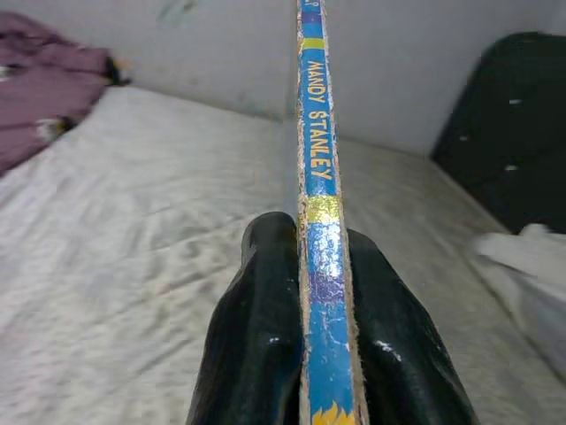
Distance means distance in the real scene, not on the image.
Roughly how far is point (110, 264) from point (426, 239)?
0.745 meters

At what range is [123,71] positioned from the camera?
1.259 meters

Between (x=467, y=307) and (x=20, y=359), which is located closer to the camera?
(x=20, y=359)

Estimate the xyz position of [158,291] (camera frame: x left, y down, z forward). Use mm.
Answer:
(192, 125, 546)

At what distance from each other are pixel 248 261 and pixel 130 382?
0.433 metres

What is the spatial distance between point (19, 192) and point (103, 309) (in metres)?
0.326

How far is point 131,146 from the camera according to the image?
91.0cm

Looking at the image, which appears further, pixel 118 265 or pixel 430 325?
pixel 118 265

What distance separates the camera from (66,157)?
2.598ft

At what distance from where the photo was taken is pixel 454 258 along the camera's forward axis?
0.894 metres

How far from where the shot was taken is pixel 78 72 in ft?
3.700

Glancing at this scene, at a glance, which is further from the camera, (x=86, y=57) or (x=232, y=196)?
(x=86, y=57)

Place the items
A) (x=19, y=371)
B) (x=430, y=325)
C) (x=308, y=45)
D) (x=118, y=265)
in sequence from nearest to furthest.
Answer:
(x=430, y=325) < (x=308, y=45) < (x=19, y=371) < (x=118, y=265)

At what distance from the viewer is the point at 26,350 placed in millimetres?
421

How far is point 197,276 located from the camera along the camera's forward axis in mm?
595

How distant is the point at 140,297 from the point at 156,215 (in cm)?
21.4

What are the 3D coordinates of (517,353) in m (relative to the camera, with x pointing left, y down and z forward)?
(-0.434, 0.268, 0.664)

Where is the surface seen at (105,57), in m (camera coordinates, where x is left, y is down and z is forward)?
(0.586, -0.498, 1.171)

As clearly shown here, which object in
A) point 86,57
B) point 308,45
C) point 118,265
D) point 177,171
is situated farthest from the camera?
point 86,57

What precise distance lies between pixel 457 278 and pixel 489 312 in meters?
0.098

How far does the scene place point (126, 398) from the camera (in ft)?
1.324

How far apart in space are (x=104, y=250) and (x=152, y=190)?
0.699 ft

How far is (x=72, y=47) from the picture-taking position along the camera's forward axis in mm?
1179
